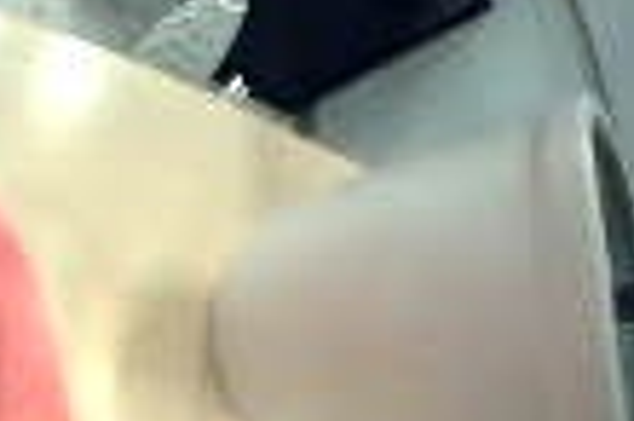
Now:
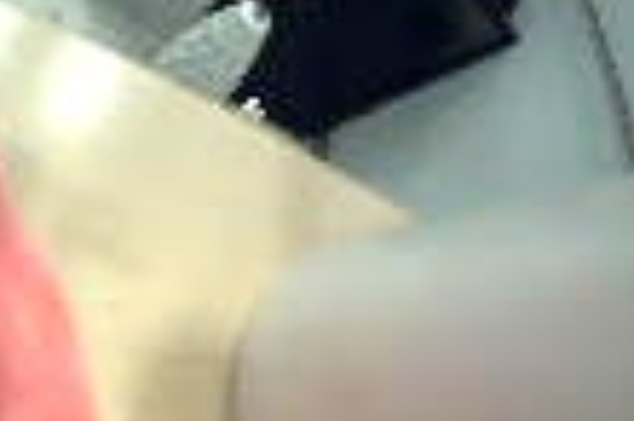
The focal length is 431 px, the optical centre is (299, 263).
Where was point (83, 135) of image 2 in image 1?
[52, 118]
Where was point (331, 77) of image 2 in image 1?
[310, 52]
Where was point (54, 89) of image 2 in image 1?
[29, 81]
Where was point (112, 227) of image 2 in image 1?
[91, 196]
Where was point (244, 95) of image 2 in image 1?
[227, 74]
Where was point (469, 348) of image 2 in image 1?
[386, 269]
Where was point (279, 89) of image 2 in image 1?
[260, 66]
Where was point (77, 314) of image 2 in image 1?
[64, 272]
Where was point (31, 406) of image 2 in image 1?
[28, 352]
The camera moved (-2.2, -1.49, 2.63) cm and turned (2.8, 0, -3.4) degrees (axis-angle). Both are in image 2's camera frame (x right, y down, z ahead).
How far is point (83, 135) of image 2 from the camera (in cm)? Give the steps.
In image 1: (52, 118)
Lens distortion: too large to triangulate
Depth by eye: about 18.7 cm
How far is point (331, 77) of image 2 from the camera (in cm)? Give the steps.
In image 1: (310, 52)
Lens distortion: too large to triangulate
Depth by eye: about 105.5 cm
